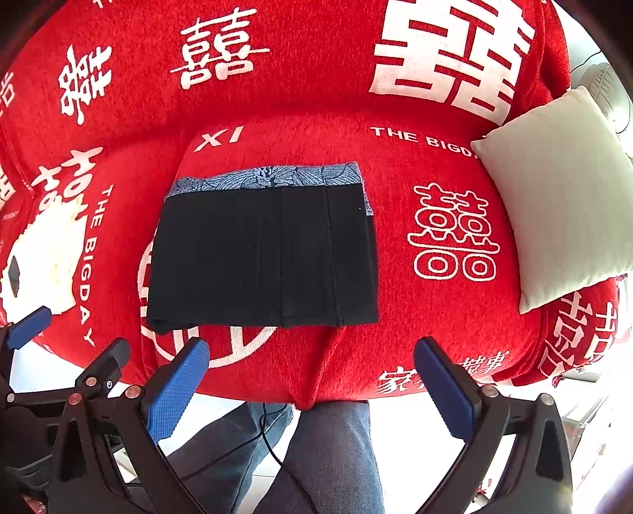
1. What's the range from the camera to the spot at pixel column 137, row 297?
Roughly 13.6 in.
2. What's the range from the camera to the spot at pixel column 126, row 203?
Roughly 14.8 in.
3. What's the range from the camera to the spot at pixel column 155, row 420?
Roughly 2.5 in.
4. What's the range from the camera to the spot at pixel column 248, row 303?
Roughly 10.1 in.
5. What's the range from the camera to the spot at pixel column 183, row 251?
Roughly 10.6 in.
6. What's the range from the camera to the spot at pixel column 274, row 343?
Roughly 12.4 in.
